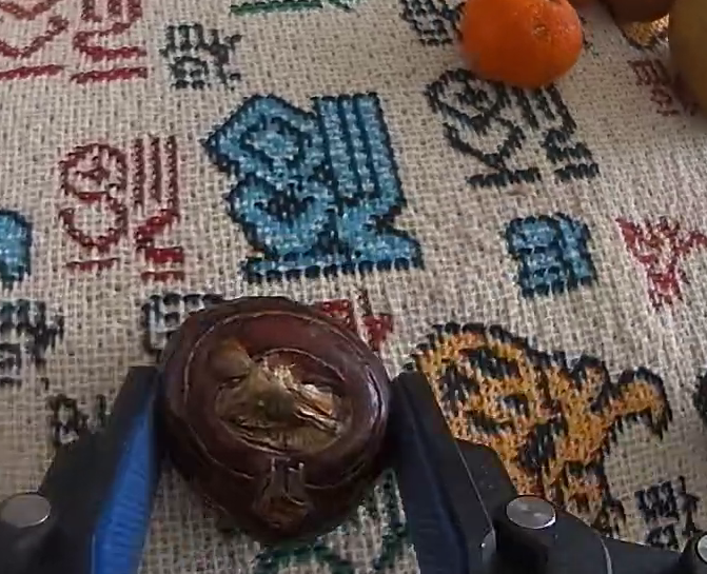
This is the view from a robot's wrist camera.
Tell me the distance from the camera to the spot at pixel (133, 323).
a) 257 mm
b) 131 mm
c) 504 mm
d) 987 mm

b

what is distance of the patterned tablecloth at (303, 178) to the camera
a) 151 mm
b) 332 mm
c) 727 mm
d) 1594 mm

a

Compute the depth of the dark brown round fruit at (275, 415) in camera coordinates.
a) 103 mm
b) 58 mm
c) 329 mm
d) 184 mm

a

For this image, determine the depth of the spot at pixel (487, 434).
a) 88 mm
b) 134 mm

b

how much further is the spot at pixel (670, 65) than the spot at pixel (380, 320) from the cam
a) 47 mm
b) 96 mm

a

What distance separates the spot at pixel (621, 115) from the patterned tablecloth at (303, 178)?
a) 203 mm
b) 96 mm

b

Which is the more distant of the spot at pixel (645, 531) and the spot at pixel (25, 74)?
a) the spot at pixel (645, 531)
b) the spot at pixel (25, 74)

b

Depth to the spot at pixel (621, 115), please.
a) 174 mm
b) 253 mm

a

